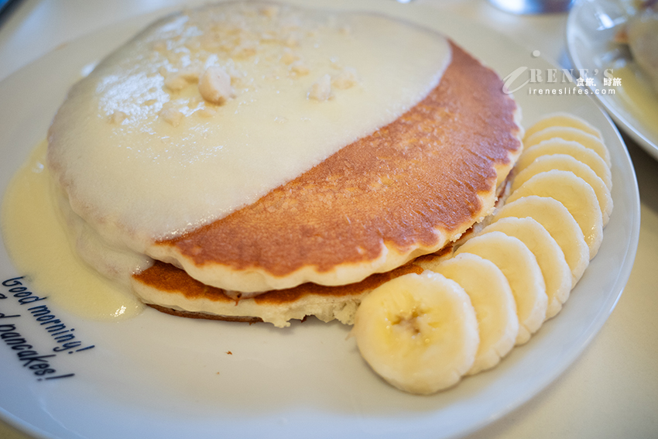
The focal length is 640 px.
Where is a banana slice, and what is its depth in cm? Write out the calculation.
Location: (417, 331)
Opposite edges: (358, 306), (474, 356)
Apparent span = sqrt((474 - 358)^2 + (356 - 306)^2) = 126 px
Physical span ≈ 3.2 cm
Depth = focal length * physical span / apparent span = 640 * 3.2 / 126 = 16.3 cm
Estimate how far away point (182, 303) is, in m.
0.18
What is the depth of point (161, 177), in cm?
18.5
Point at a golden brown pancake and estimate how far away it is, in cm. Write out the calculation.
Location: (355, 207)
Opposite edges: (160, 306), (516, 108)
Apparent span = sqrt((516 - 160)^2 + (306 - 108)^2) = 407 px
Physical span ≈ 11.7 cm
Depth = focal length * physical span / apparent span = 640 * 11.7 / 407 = 18.4 cm
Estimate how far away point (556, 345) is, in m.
0.16
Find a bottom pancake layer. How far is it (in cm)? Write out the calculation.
Location: (255, 309)
Opposite edges: (134, 290), (447, 251)
Apparent span = sqrt((447 - 134)^2 + (290 - 251)^2) = 315 px
Physical span ≈ 8.8 cm
Depth = focal length * physical span / apparent span = 640 * 8.8 / 315 = 17.9 cm
